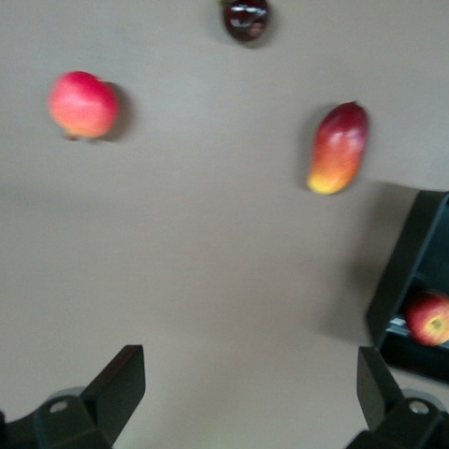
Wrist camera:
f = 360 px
If this photo were cropped to just its left half, would most of the apple survive the crop?
Answer:
no
Which way, left or right, is the correct direction to pan the camera to centre the apple?
Answer:
right
